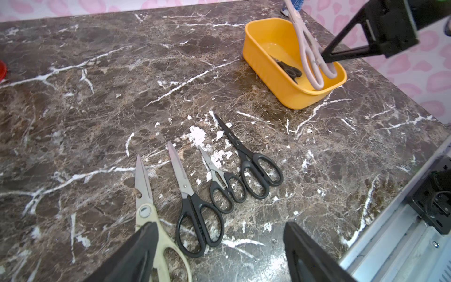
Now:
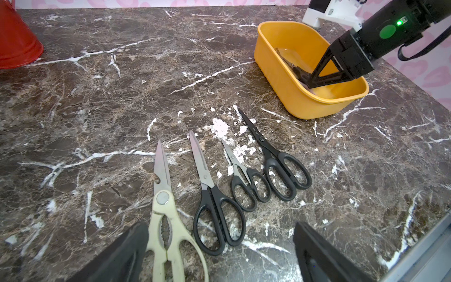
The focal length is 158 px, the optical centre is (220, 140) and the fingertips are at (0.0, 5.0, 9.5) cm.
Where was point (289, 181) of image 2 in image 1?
[263, 180]
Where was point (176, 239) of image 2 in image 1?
[160, 247]
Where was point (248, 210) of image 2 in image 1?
[226, 212]
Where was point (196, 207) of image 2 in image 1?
[178, 216]
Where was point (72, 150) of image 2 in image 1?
[51, 175]
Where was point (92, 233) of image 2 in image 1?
[79, 253]
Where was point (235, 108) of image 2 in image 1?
[211, 114]
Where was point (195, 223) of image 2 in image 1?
[177, 230]
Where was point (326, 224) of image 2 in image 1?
[296, 215]
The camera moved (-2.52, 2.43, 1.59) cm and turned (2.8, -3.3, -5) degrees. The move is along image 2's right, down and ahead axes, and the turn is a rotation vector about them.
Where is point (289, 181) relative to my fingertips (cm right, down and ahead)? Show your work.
In image 1: (263, 180)
Lens distortion: small
With the camera's turn undone = (263, 180) rotated by (-2.8, 3.3, 5) degrees = (269, 193)
Shift in x = 269 − 289 = -20 px
Pixels from centre = 269 − 220 = 49 px
Depth = (focal length × move right − pixels from centre × move ahead) ÷ shift = (158 × (-2.52) − 49 × 1.59) ÷ (-20) = (-398.16 − 77.91) ÷ (-20) = -476.07 ÷ (-20) = 23.8 cm
Right of the camera ≈ 10.4 cm
Down from the camera ≈ 5.8 cm
From the fingertips = (right, down, depth) − fingertips = (10.4, 5.8, 23.8) − (0.0, 5.0, 9.5) = (10.4, 0.8, 14.3) cm
Between the fingers? no
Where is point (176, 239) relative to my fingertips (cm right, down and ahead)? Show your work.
In image 1: (160, 247)
Lens distortion: small
With the camera's turn undone = (160, 247) rotated by (-2.8, 3.3, 5) degrees = (159, 251)
Shift in x = 159 − 176 = -17 px
Pixels from centre = 159 − 220 = -61 px
Depth = (focal length × move right − pixels from centre × move ahead) ÷ shift = (158 × (-2.52) − (-61) × 1.59) ÷ (-17) = (-398.16 − (-96.99)) ÷ (-17) = -301.17 ÷ (-17) = 17.7 cm
Right of the camera ≈ -5.0 cm
Down from the camera ≈ 10.4 cm
From the fingertips = (right, down, depth) − fingertips = (-5.0, 10.4, 17.7) − (0.0, 5.0, 9.5) = (-5.0, 5.4, 8.2) cm
Between the fingers? no
